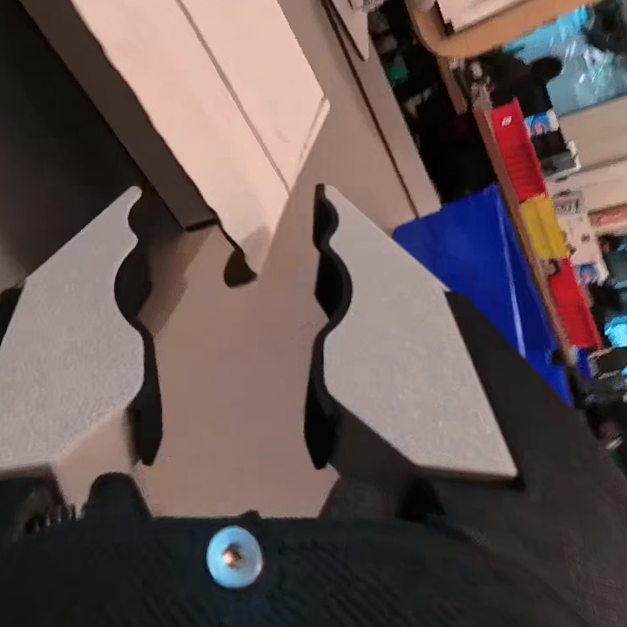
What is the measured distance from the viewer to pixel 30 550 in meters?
0.051

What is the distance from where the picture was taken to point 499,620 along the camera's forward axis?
0.182ft

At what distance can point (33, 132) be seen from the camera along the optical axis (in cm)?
14.1

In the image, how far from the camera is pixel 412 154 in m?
0.699

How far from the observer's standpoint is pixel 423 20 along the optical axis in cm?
44.9

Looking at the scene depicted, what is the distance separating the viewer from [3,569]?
49 millimetres

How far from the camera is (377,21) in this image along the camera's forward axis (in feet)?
9.958

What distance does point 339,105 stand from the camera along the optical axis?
0.445 m

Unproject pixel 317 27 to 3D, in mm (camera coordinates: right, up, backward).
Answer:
(3, 293, -438)

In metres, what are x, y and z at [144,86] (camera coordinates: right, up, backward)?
(-0.046, 0.063, -0.114)

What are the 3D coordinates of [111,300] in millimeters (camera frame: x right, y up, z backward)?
(-38, 3, -84)

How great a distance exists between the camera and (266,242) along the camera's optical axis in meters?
0.157
